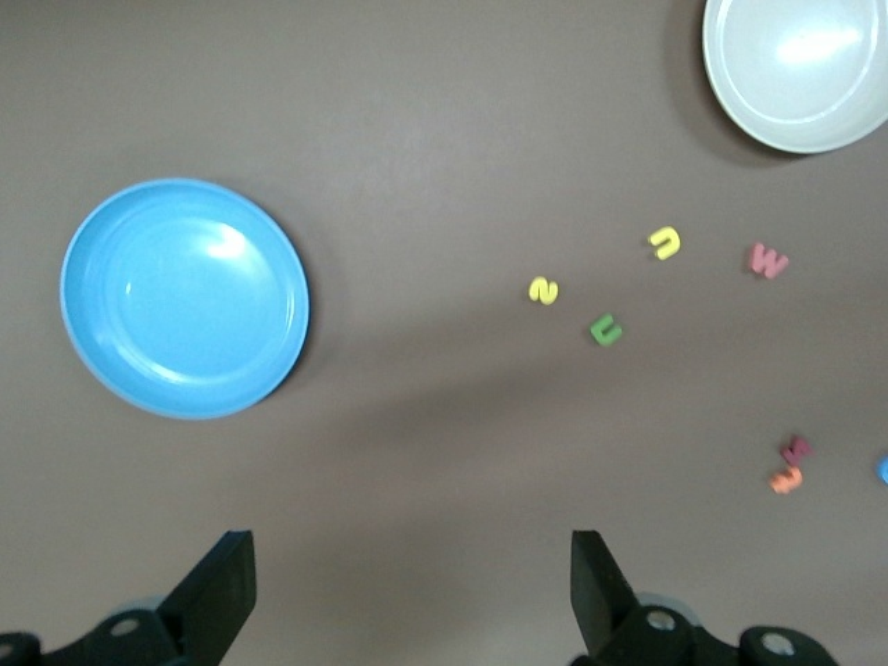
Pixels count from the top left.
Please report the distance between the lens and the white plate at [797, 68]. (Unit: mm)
~459 millimeters
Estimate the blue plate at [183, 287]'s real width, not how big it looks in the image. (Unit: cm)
~19.6 centimeters
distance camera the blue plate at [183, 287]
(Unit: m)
~0.456 meters
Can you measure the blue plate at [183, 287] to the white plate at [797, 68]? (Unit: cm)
~55.9 centimeters
